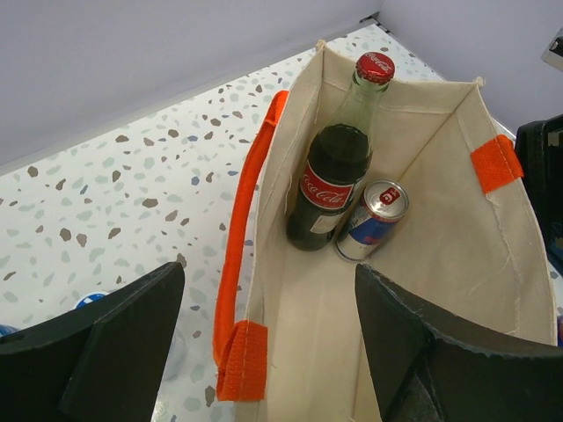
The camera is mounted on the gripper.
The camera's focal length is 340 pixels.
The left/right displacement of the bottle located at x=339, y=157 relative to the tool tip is 5.6 cm to the right.
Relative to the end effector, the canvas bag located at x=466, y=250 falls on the right.
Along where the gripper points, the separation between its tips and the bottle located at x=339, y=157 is 16.2 cm.
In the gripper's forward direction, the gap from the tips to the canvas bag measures 9.2 cm.
